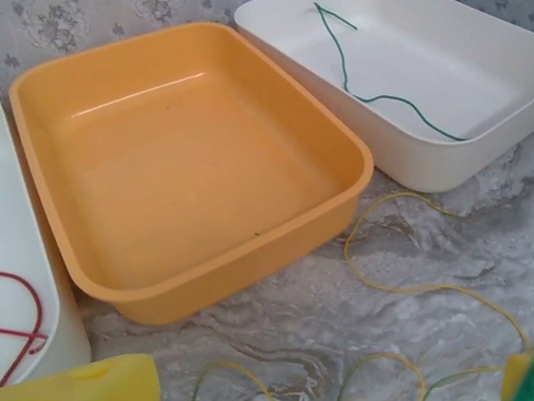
How much distance separates the camera from the orange tray at <190, 170>? [m] Format: JSON

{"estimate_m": 0.445}

Grasp planning: width of the orange tray at <190, 170>? [m] Format: JSON

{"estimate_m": 0.246}

Find the real distance, not the image one, between the white tray at <488, 80> and the orange tray at <190, 170>. [m] Format: JSON

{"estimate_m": 0.394}

